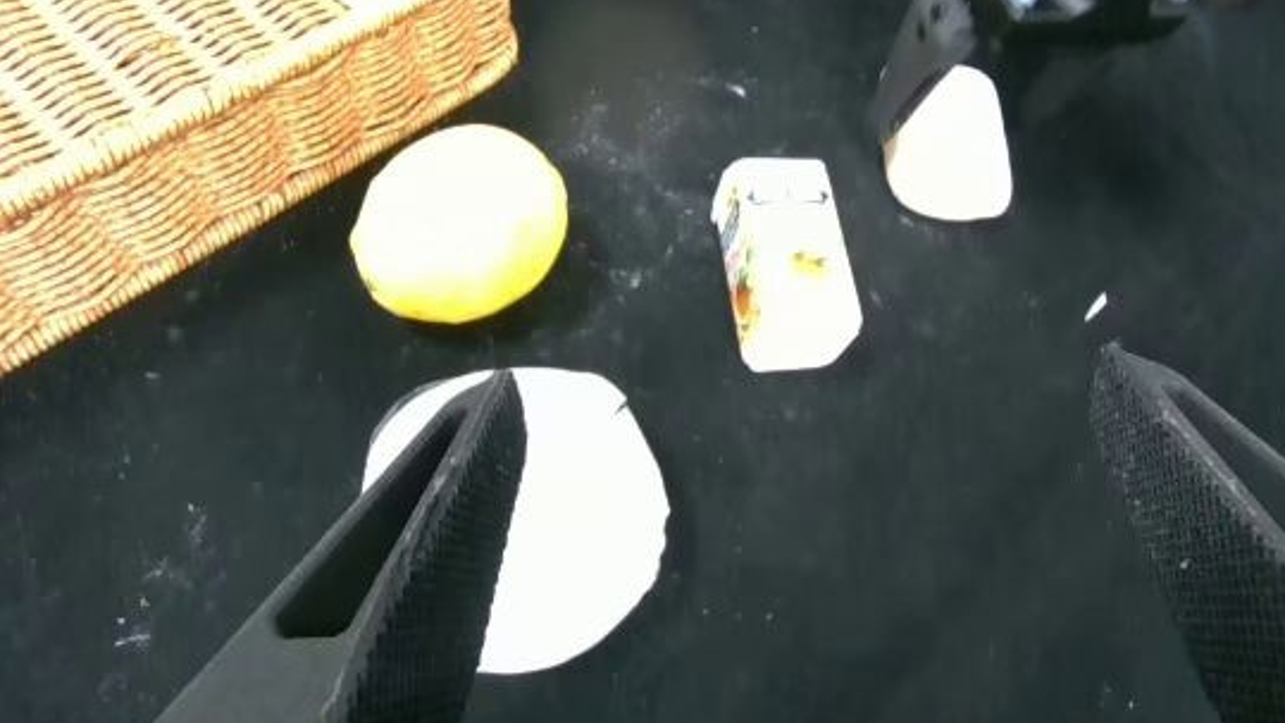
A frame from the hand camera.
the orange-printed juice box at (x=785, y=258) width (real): 51 millimetres
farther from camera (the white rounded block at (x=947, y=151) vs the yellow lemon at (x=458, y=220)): the white rounded block
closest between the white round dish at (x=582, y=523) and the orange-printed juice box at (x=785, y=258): the white round dish
